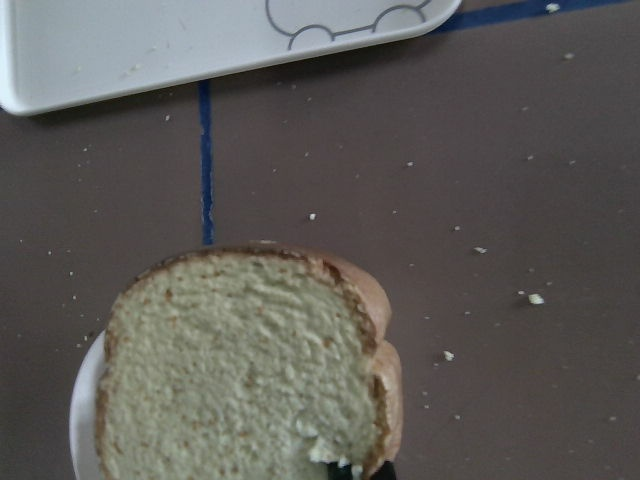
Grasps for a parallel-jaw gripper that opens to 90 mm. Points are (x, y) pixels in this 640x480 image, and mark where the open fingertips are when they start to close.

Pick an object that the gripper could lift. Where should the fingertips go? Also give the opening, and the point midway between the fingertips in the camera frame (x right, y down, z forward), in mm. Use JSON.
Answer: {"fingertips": [[373, 18], [373, 63]], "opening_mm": 27, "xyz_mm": [31, -118, 275]}

